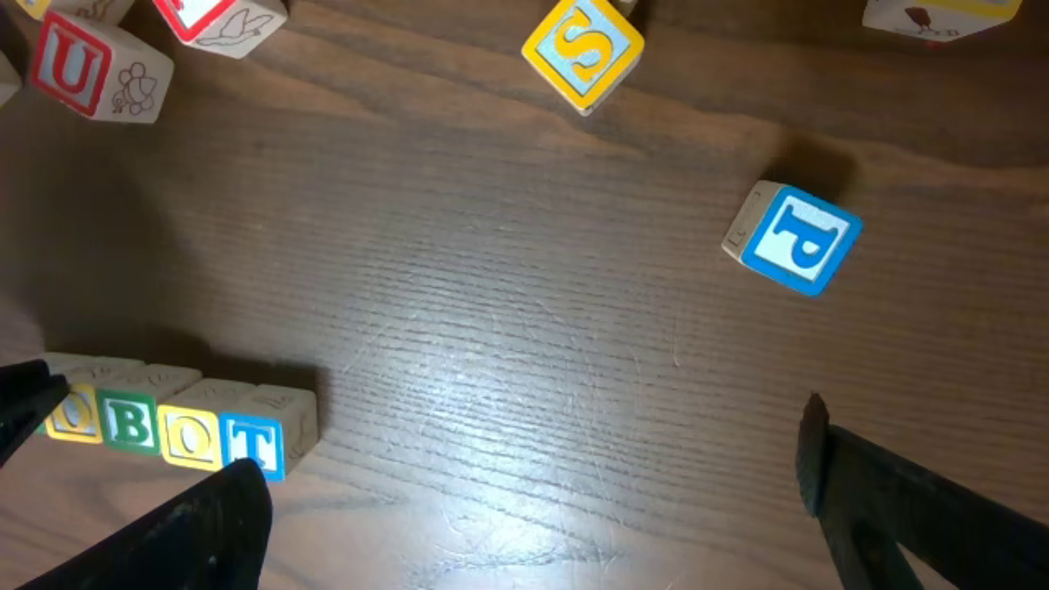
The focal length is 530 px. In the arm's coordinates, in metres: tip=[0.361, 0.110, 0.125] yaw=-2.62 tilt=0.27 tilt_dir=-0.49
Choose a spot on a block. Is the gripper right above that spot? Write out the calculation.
Block: pixel (792, 235)
Going straight down, the gripper lands at: (566, 312)
Gap right in the image ≈ 0.076 m
Gap up in the image ≈ 0.037 m
Image right, in the arm's axes = (cos(yaw), sin(yaw)) = (cos(-2.62), sin(-2.62)) = (-0.867, -0.498)
Image up, in the arm's axes = (-sin(yaw), cos(yaw)) = (0.498, -0.867)
Move = gap right * image right + gap up * image up = 0.076 * (-0.867, -0.498) + 0.037 * (0.498, -0.867) = (-0.047, -0.070) m
Goal = tip + move = (0.361, 0.110) + (-0.047, -0.070) = (0.314, 0.040) m
Length of the move = sqrt((-0.047)^2 + (-0.070)^2) = 0.084 m
Lined up (within 0.02 m)? 0.084 >= 0.02, so no
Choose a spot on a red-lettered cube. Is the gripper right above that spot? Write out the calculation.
Red-lettered cube: pixel (100, 71)
Going straight down, the gripper lands at: (566, 312)
Gap right in the image ≈ -0.172 m
Gap up in the image ≈ 0.093 m
Image right, in the arm's axes = (cos(yaw), sin(yaw)) = (cos(-2.62), sin(-2.62)) = (-0.867, -0.498)
Image up, in the arm's axes = (-sin(yaw), cos(yaw)) = (0.498, -0.867)
Move = gap right * image right + gap up * image up = -0.172 * (-0.867, -0.498) + 0.093 * (0.498, -0.867) = (0.195, 0.005) m
Goal = tip + move = (0.361, 0.110) + (0.195, 0.005) = (0.556, 0.115) m
Length of the move = sqrt(0.195^2 + 0.005^2) = 0.195 m
Lined up (within 0.02 m)? 0.195 >= 0.02, so no
